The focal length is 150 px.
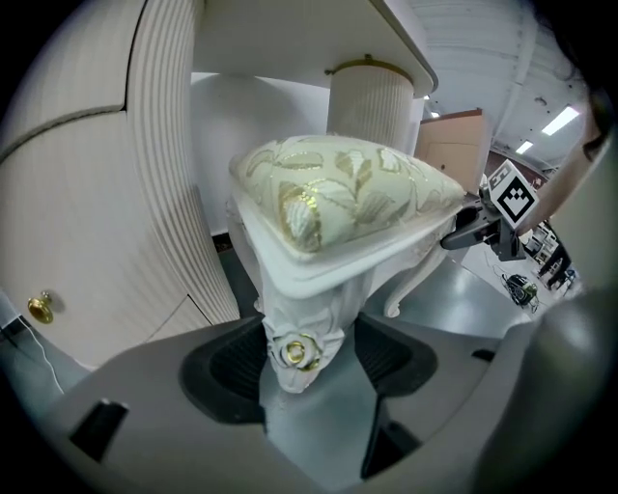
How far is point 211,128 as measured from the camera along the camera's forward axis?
1.158ft

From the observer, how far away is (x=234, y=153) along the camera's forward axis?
0.45 m

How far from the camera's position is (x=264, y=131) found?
45.8 cm

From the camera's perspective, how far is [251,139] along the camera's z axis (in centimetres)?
45.1
